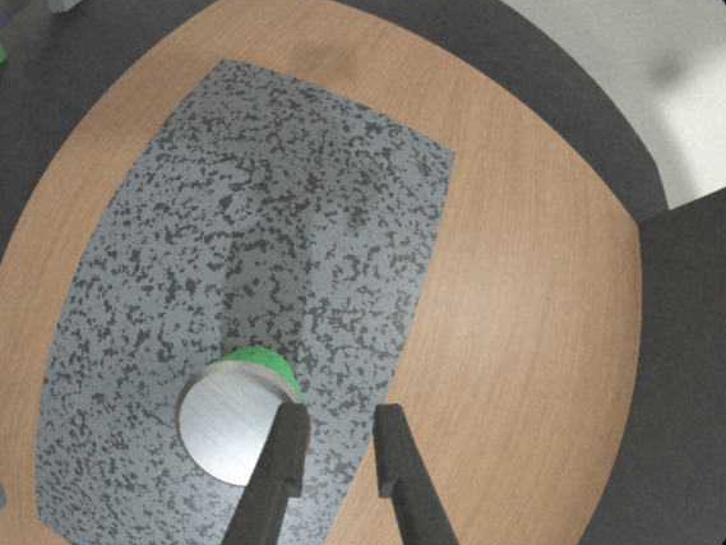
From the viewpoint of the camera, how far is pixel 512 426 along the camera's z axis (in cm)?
28.8

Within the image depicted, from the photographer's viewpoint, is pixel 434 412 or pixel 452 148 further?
pixel 452 148

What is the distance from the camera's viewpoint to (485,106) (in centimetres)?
39.1

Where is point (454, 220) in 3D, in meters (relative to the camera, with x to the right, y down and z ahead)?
(0.105, -0.059, 0.315)

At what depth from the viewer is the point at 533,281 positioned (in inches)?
13.33

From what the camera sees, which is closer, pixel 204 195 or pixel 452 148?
pixel 204 195

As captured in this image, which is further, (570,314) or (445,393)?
(570,314)

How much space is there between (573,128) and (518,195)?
2271 mm

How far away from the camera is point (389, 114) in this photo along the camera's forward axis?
0.323 metres

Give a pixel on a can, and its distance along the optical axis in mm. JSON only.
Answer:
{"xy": [234, 411], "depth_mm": 108}

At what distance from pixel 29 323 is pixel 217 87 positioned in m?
0.347

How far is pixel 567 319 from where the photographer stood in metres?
0.350

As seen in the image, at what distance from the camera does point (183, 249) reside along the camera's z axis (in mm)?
223

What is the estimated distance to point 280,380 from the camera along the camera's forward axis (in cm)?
11.9

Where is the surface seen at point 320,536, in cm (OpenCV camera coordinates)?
(-3.7, 26.5, 20.1)

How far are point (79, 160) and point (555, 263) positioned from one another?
0.641 metres

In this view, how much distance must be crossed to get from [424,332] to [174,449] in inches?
10.42

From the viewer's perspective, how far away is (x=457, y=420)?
269mm
